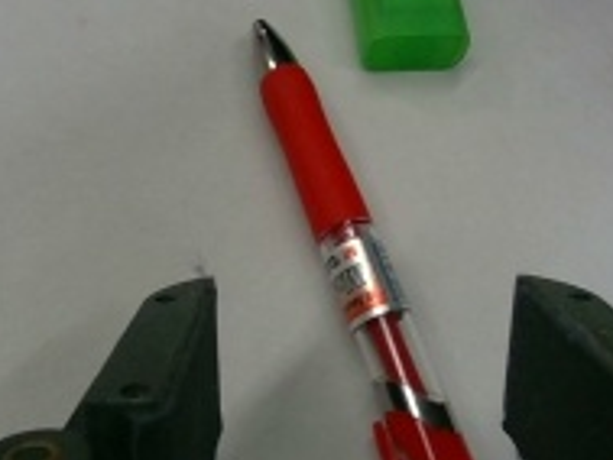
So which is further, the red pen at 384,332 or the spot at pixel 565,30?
spot at pixel 565,30
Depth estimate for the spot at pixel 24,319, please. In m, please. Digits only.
0.132
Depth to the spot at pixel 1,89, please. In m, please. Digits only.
0.155
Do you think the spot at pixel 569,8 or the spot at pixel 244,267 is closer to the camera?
spot at pixel 244,267
